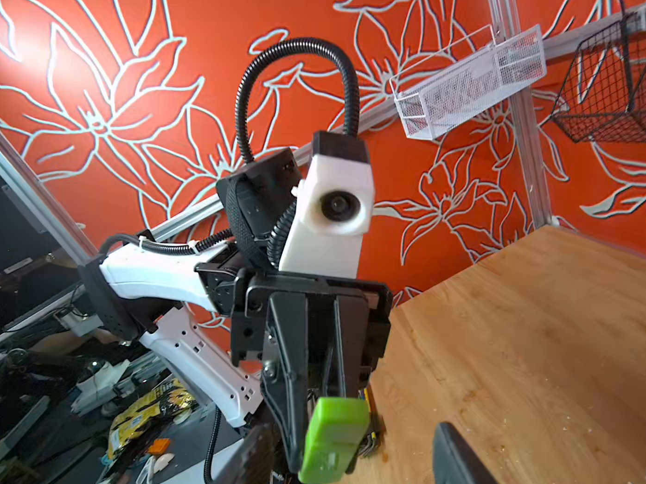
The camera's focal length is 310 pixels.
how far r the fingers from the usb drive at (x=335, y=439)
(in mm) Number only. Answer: 18
